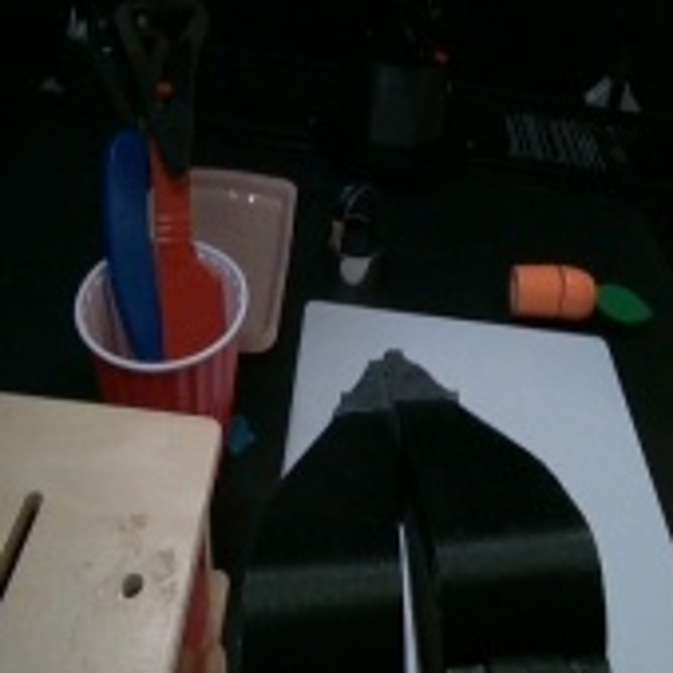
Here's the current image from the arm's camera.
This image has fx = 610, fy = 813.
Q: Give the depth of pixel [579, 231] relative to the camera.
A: 24.8 inches
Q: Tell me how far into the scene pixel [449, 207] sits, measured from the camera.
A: 25.3 inches
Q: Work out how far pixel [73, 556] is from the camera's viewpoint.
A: 10.1 inches
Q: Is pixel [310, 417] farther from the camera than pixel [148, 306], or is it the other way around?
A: pixel [310, 417]
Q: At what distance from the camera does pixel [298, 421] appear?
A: 17.7 inches
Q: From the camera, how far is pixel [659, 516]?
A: 16.4 inches
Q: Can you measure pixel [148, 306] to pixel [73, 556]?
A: 5.5 inches
